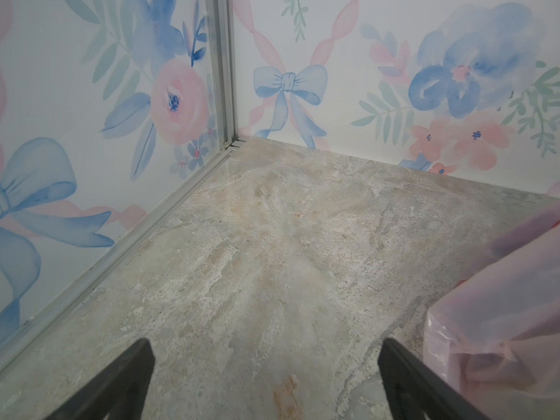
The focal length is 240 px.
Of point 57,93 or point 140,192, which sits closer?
point 57,93

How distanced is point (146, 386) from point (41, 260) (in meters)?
0.247

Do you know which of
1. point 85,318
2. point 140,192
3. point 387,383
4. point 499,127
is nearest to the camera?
point 387,383

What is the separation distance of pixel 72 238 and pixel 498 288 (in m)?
0.382

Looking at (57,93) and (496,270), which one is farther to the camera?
(57,93)

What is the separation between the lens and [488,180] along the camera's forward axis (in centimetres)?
43.7

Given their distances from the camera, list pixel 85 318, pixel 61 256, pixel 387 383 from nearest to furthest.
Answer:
pixel 387 383 < pixel 85 318 < pixel 61 256

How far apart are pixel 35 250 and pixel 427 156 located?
1.891 feet

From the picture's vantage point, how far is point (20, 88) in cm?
18.8

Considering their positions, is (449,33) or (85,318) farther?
(449,33)

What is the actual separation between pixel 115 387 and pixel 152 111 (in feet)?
1.142

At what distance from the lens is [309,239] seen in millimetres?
282

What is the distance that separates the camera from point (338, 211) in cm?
32.5

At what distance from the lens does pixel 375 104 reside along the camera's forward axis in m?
0.429

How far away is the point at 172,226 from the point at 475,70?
1.578ft

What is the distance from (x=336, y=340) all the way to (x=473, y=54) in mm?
423

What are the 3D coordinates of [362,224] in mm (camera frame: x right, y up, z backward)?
(106, -19, -309)

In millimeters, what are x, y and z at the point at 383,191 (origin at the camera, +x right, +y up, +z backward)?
(157, 26, -369)

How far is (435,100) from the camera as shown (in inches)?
15.80

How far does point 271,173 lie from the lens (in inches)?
15.23

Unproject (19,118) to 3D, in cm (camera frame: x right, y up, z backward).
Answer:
(-22.3, 7.3, -19.0)

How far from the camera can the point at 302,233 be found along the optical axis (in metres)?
0.289

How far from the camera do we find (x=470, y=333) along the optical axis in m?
0.150
